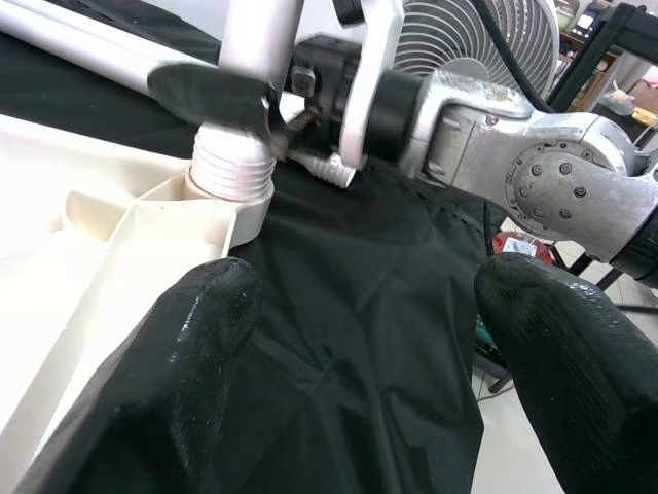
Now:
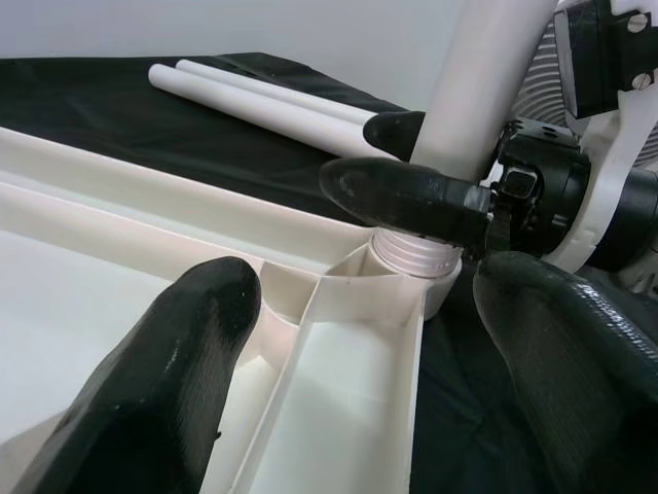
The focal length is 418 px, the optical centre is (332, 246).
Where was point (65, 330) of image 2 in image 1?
out of view
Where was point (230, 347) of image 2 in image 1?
on the gripper
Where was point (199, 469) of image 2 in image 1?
on the gripper
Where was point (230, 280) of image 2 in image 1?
on the gripper
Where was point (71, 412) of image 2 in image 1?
on the gripper
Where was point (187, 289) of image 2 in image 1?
on the gripper
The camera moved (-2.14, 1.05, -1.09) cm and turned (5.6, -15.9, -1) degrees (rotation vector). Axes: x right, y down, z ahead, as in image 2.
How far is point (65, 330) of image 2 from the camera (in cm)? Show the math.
In image 1: out of view, so can't triangulate
Depth by eye ≈ 19.0 cm
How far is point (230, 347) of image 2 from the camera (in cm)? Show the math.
In image 1: it moves with the camera, so can't triangulate
Depth by eye ≈ 8.4 cm
